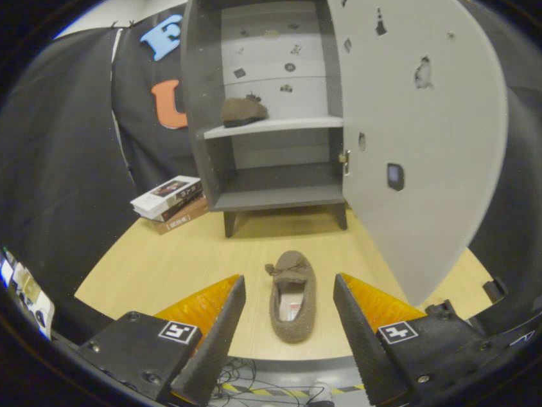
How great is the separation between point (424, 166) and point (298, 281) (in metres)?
0.296

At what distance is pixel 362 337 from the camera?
69 mm

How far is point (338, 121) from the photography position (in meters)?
0.428

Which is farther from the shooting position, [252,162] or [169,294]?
[252,162]

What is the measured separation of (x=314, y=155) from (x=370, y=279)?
515 mm

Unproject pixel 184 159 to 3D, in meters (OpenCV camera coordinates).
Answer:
(-0.411, -0.231, 0.897)

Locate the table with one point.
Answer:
(293, 297)

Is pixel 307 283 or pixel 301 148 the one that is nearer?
pixel 307 283

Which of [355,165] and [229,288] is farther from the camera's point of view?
[355,165]

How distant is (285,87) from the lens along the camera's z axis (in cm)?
58.1

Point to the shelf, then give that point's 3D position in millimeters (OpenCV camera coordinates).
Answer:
[289, 124], at (42, -211, 450)

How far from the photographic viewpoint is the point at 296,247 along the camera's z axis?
1.746ft

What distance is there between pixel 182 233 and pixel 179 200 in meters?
0.131

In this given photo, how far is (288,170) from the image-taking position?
68.9cm

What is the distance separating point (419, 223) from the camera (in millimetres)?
201

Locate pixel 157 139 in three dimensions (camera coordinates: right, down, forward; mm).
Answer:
(-559, -345, 851)

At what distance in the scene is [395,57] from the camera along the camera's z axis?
15.7 centimetres

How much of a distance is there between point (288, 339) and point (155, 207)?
0.564 metres

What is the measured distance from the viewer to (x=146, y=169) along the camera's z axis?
93.5 cm
